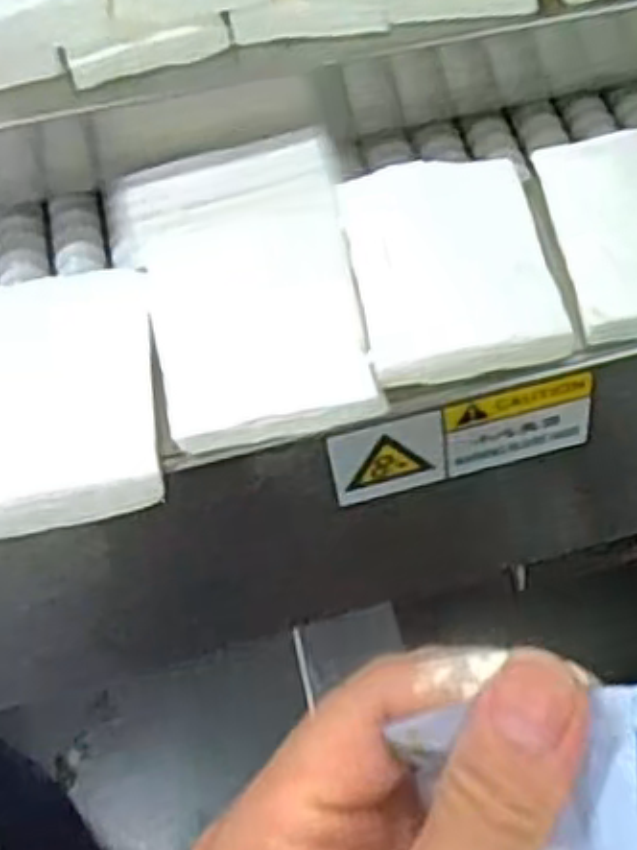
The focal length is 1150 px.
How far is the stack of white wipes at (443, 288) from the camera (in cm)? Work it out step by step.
Edges: (423, 161), (471, 379)
Real size ≈ 8.7 cm
Size in the image = √((471 - 423)² + (379 - 161)²) = 223 px
Distance = focal length · real size / size in the image = 1150 · 8.7 / 223 = 44.9 cm
